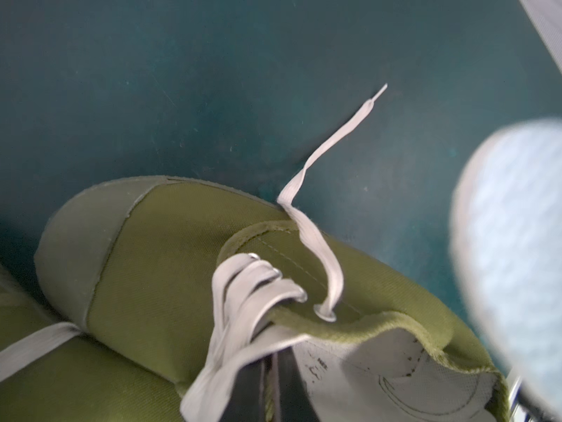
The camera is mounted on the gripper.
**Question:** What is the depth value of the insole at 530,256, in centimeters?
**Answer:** Estimated at 29.9 cm.

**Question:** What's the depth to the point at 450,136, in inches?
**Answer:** 10.0 in, roughly.

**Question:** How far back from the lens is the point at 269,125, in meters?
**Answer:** Maybe 0.185 m.

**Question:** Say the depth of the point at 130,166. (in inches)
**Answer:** That's 6.0 in.

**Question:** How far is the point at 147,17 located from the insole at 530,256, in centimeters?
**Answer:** About 44.8 cm, straight-line.

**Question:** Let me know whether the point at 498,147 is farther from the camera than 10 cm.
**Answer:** Yes.

